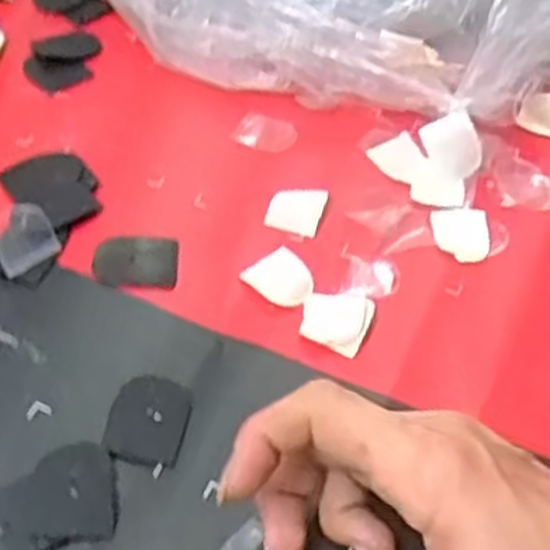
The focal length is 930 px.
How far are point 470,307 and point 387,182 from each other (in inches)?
2.92

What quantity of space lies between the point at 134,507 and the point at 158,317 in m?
0.08

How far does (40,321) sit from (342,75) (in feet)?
0.61

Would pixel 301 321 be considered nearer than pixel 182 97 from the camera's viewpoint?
Yes

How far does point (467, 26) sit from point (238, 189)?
146mm

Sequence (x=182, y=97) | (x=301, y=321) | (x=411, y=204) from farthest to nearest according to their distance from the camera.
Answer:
(x=182, y=97) → (x=411, y=204) → (x=301, y=321)

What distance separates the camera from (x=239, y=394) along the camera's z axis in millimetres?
349

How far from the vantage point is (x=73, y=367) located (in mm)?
352

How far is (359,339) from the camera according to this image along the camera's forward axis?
0.36 meters

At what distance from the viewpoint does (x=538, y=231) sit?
0.41 m

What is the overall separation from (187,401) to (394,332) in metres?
0.09

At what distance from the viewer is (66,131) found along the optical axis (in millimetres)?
441

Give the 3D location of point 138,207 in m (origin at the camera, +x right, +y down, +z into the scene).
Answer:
(-0.059, -0.029, 0.405)

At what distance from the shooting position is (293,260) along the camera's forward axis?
38.8 cm

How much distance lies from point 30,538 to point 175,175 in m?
0.18

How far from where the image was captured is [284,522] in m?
0.29

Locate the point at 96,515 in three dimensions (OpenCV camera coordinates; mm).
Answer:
(-59, 79, 313)

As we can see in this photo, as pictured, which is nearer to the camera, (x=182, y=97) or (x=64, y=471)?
(x=64, y=471)

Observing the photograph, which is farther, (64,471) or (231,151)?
(231,151)

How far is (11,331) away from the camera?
1.181ft

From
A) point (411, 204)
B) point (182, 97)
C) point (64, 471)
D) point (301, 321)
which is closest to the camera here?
point (64, 471)

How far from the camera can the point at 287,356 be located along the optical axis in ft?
1.18

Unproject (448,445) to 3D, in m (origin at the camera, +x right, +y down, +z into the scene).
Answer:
(0.049, 0.048, 0.264)
